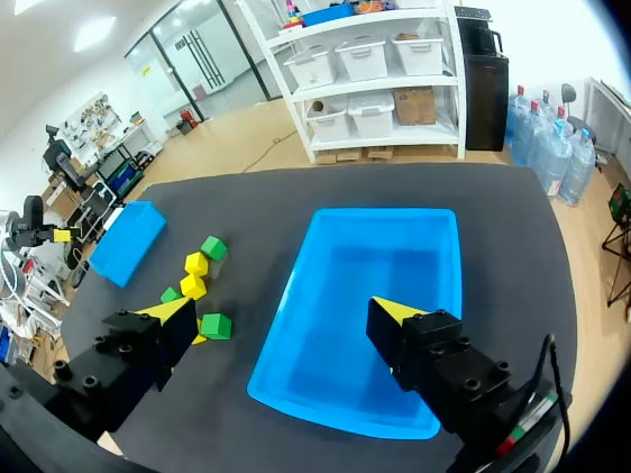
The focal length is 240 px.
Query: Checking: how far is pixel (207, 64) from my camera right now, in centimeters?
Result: 273.4 cm
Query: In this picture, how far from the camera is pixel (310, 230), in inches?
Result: 11.1 in
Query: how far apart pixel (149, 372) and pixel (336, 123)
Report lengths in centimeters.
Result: 157.3 cm
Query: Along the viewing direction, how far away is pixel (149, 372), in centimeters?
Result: 5.9 cm
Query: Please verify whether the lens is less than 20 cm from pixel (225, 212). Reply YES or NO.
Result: NO
